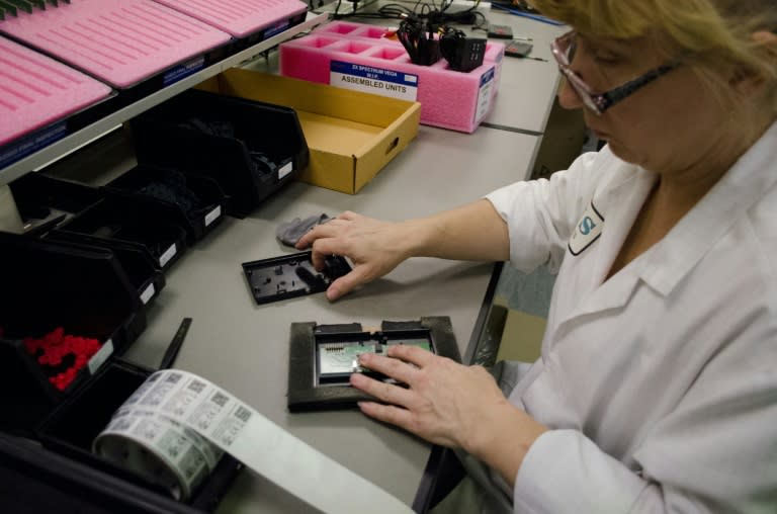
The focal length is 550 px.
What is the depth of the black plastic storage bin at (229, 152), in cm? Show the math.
Edges: (135, 152), (308, 152)
Physical size ~ 34.2 cm
Size in pixels = 308 - 135 = 173 px
Depth = focal length * physical size / size in pixels = 550 * 34.2 / 173 = 108.7 cm
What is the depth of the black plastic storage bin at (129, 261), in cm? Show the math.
Edges: (54, 229), (157, 295)
Physical size ~ 18.1 cm
Size in pixels = sqrt((157 - 54)**2 + (295 - 229)**2) = 122 px
Depth = focal length * physical size / size in pixels = 550 * 18.1 / 122 = 81.6 cm
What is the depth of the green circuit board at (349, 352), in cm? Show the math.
Edges: (316, 352), (432, 348)
Physical size ~ 16.0 cm
Size in pixels = sqrt((432 - 316)**2 + (352 - 348)**2) = 116 px
Depth = focal length * physical size / size in pixels = 550 * 16.0 / 116 = 75.9 cm
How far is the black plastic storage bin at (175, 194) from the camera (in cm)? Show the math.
Edges: (133, 167), (218, 223)
Physical size ~ 18.6 cm
Size in pixels = sqrt((218 - 133)**2 + (223 - 167)**2) = 102 px
Depth = focal length * physical size / size in pixels = 550 * 18.6 / 102 = 100.3 cm
